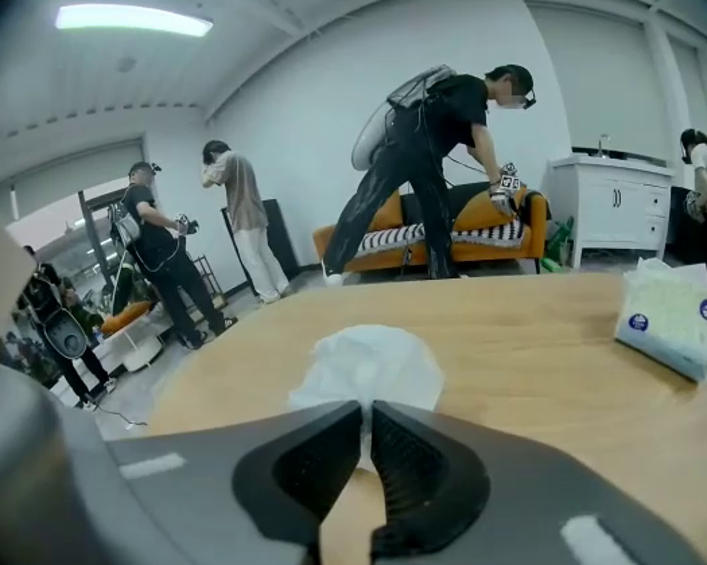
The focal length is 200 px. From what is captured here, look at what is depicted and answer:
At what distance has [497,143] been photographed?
1.291m

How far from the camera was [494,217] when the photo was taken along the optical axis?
1.037 meters

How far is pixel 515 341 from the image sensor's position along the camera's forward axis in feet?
0.626

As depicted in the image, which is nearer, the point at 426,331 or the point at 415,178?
the point at 426,331

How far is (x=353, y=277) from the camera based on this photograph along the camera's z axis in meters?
1.979

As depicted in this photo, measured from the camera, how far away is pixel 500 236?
105.0cm

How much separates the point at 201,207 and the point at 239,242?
1.626 metres

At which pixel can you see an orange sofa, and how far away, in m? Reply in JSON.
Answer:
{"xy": [473, 222], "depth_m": 1.089}

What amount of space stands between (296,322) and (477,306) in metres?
0.328

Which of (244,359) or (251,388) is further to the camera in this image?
(244,359)

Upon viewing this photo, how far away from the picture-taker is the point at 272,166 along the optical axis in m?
2.332

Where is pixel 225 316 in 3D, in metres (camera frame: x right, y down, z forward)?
(-1.408, 0.350, 2.040)

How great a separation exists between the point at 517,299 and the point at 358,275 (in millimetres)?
1758

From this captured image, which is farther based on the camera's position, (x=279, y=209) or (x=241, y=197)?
(x=279, y=209)

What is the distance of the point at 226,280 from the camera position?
280.5cm

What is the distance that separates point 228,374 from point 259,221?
168.0cm

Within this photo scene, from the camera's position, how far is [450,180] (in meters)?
1.605

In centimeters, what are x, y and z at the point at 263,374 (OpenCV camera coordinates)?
(-13.3, 13.2, 26.8)

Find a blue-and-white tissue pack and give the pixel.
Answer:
(676, 316)
